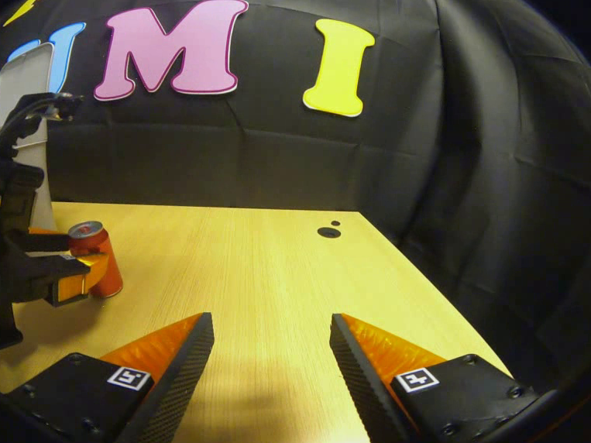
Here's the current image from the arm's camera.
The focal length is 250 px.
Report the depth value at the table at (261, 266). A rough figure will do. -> 16 inches from the camera.
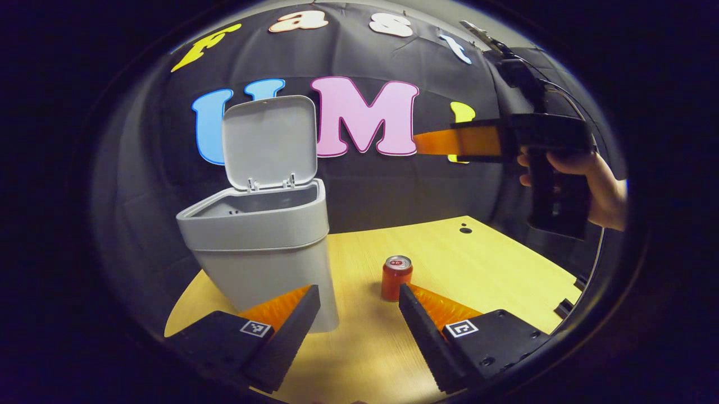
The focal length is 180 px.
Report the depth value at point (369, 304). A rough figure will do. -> 14 inches from the camera.
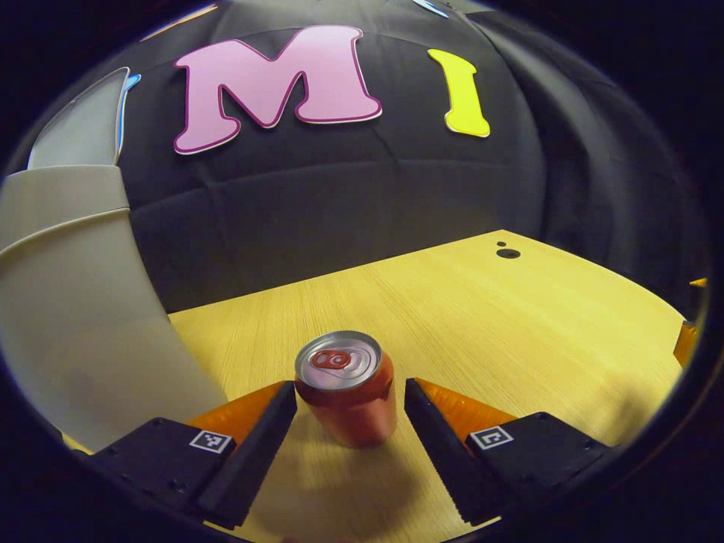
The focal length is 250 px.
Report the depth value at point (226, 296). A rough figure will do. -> 18 inches from the camera.
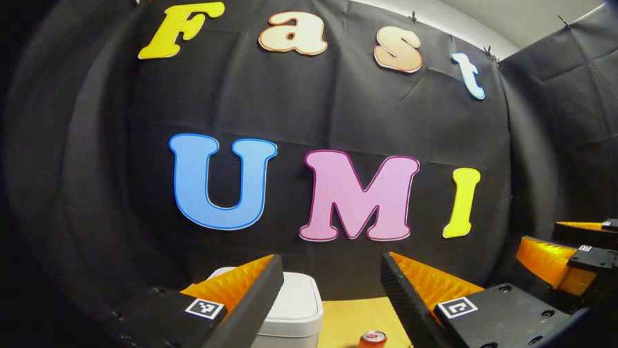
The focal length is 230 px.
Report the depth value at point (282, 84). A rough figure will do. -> 24 inches from the camera.
